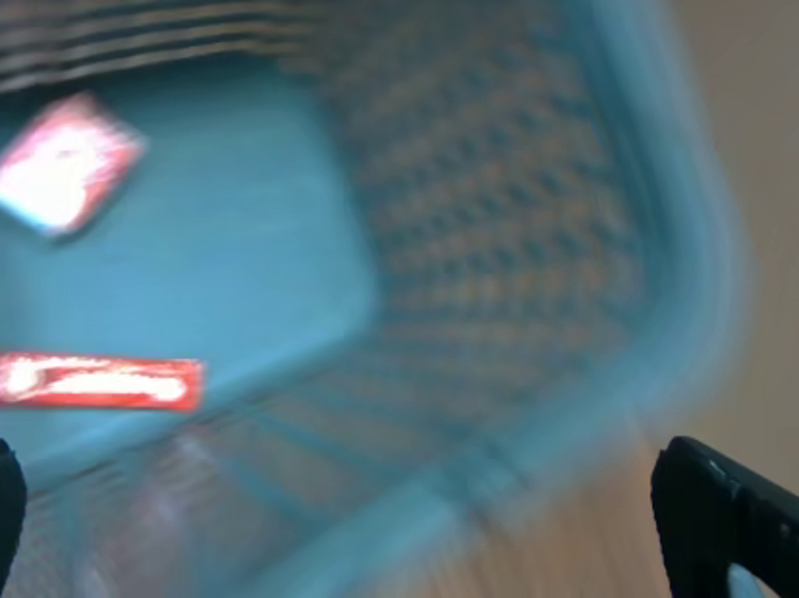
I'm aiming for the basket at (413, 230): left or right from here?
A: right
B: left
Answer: A: right
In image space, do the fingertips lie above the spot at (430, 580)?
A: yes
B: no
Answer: A: yes
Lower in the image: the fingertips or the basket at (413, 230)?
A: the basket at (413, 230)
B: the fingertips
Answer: B: the fingertips
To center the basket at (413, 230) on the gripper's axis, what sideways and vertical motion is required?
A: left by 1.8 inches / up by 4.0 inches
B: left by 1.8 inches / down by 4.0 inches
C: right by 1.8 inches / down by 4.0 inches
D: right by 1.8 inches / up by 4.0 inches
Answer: C: right by 1.8 inches / down by 4.0 inches
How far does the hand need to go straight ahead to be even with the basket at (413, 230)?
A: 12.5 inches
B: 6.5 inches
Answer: A: 12.5 inches
